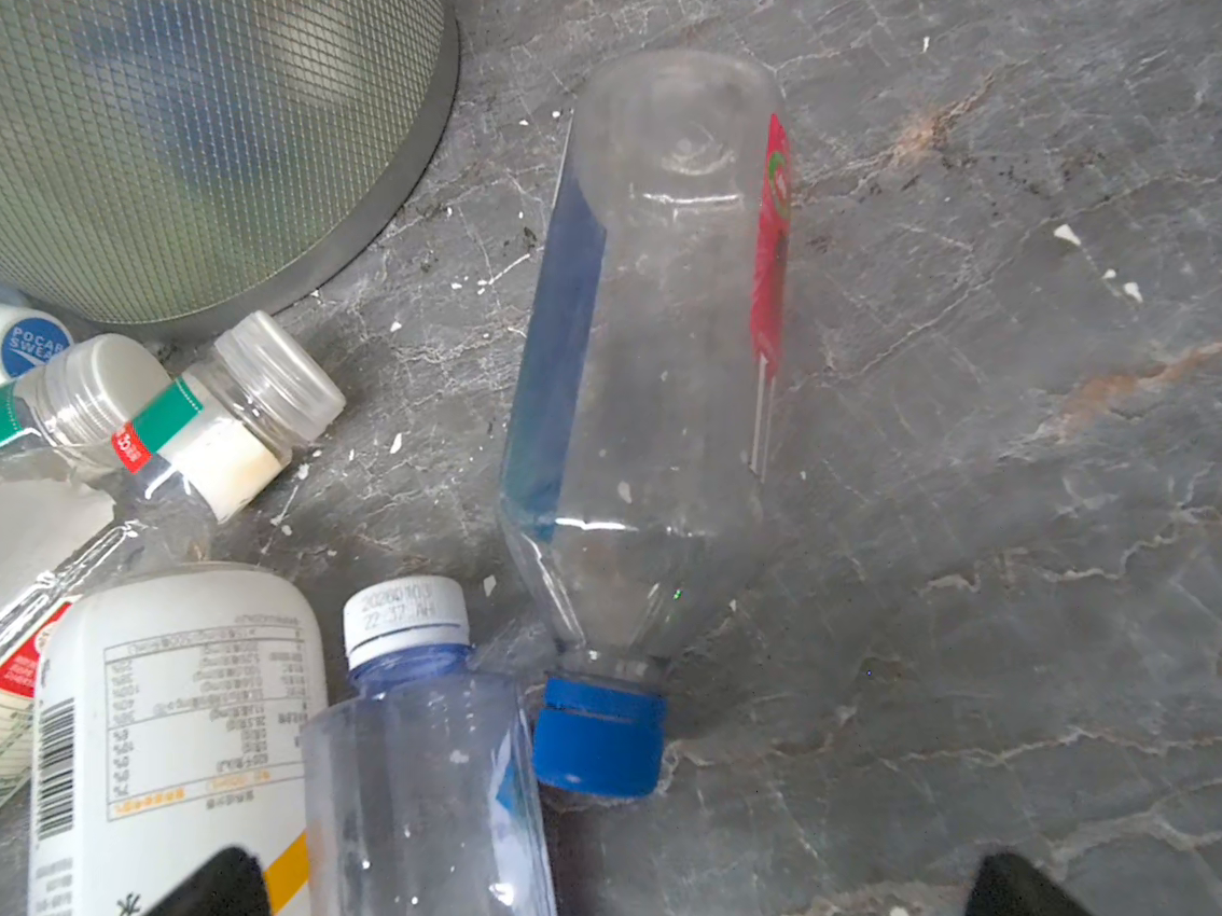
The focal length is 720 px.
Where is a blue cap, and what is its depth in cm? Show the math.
Pixel: (597, 726)
Opposite edges: (536, 728), (663, 753)
Size in pixels = √((663 - 536)² + (753 - 728)²) = 129 px
Physical size ≈ 2.9 cm
Distance from the camera = focal length × physical size / size in pixels = 720 × 2.9 / 129 = 16.2 cm
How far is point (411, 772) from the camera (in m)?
0.162
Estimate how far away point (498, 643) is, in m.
0.221
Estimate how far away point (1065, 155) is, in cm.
22.7
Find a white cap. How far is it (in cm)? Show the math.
Pixel: (411, 610)
Opposite edges: (344, 630), (464, 604)
Size in pixels = √((464 - 344)² + (630 - 604)²) = 123 px
Physical size ≈ 3.0 cm
Distance from the camera = focal length × physical size / size in pixels = 720 × 3.0 / 123 = 17.6 cm
